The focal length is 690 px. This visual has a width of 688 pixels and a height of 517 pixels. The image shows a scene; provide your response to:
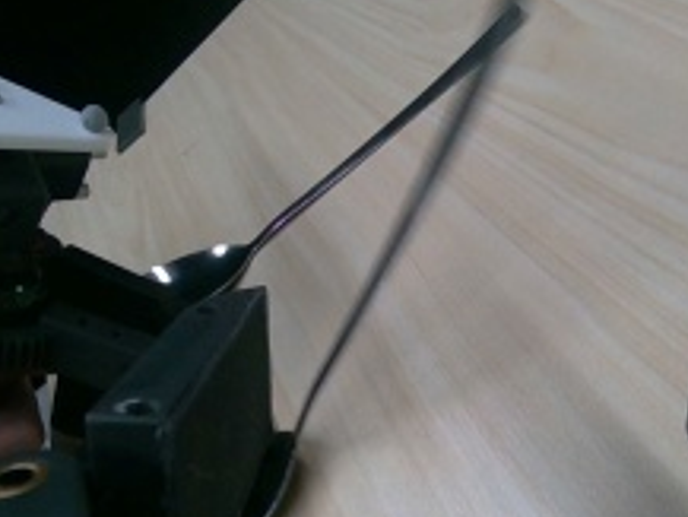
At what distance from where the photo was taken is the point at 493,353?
17.4 cm

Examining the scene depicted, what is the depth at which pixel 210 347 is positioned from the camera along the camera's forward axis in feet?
0.274

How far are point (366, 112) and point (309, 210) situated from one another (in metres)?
0.047

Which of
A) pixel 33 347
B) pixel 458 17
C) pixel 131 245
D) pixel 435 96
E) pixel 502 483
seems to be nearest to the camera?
pixel 502 483

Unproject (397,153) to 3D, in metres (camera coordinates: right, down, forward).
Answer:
(0.020, -0.037, 0.247)

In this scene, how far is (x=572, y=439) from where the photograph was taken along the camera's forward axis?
147 mm

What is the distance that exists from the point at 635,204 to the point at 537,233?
27 mm

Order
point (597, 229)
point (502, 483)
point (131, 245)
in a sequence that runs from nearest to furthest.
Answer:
point (502, 483), point (597, 229), point (131, 245)

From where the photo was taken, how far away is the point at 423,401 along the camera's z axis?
0.592 ft

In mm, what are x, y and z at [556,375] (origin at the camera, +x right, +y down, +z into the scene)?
(51, 28, 159)

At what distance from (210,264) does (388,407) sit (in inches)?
4.56

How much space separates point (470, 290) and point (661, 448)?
0.070 m

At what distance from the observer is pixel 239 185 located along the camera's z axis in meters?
0.310

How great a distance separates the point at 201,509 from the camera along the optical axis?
0.246 feet

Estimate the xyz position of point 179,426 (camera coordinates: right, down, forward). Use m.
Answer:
(-0.016, 0.017, 0.069)

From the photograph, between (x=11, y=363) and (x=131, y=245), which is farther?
(x=131, y=245)

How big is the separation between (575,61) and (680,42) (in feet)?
0.109

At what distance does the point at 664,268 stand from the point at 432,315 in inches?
2.57

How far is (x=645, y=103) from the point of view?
18.6 centimetres

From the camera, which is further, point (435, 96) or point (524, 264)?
point (435, 96)

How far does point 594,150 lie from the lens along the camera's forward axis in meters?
0.189

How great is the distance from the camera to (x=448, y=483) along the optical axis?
16.2cm

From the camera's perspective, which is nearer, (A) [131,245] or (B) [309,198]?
(B) [309,198]
